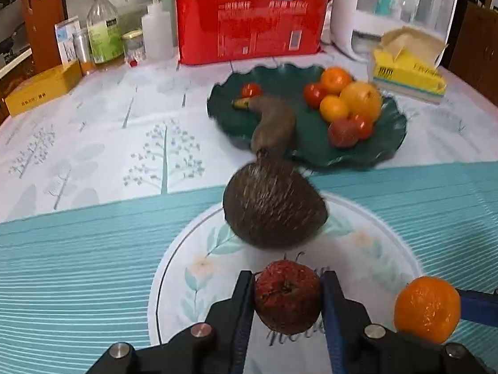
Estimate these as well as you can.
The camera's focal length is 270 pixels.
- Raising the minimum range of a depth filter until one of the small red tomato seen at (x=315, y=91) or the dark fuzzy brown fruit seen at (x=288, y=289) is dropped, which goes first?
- the dark fuzzy brown fruit
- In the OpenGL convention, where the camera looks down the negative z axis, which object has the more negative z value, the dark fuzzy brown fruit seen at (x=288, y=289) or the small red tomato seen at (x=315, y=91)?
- the small red tomato
